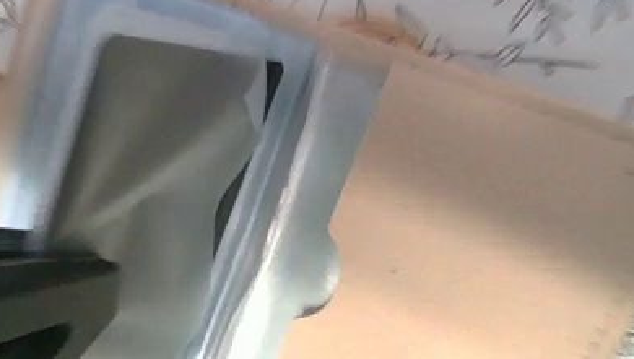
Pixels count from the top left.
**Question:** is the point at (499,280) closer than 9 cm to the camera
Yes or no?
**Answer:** no

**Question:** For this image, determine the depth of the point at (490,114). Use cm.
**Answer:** about 15.3 cm

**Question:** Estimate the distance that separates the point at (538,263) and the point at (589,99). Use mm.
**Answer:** about 35 mm

